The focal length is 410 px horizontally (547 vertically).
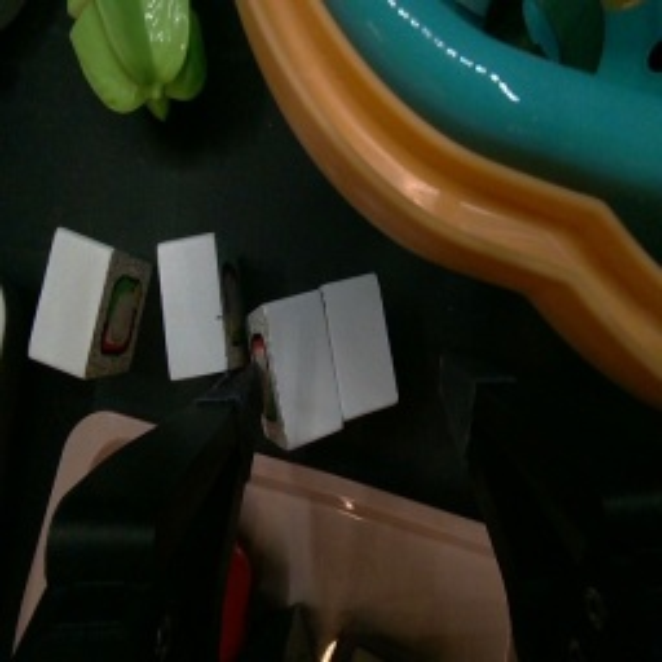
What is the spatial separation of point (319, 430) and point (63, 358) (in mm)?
110

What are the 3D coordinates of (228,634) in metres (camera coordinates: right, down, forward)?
(-0.042, 0.092, 0.162)

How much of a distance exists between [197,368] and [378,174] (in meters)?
0.119

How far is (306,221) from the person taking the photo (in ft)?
0.641

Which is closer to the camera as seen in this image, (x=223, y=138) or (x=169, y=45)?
(x=169, y=45)

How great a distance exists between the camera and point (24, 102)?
0.661 ft

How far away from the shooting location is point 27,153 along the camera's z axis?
20.0 cm

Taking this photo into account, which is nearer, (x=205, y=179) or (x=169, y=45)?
(x=169, y=45)

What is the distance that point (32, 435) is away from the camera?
0.195 metres

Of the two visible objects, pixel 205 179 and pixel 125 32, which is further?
pixel 205 179

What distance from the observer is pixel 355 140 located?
6.2 centimetres

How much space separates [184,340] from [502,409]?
118 mm

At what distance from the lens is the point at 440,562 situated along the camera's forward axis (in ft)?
0.612

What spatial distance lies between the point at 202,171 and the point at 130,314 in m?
0.061

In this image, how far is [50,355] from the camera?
0.539ft

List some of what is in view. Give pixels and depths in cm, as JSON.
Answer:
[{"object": "pink plate", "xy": [360, 565], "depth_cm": 18.8}]

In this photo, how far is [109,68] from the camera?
145mm

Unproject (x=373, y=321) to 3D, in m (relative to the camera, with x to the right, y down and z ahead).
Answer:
(0.015, -0.002, 0.146)
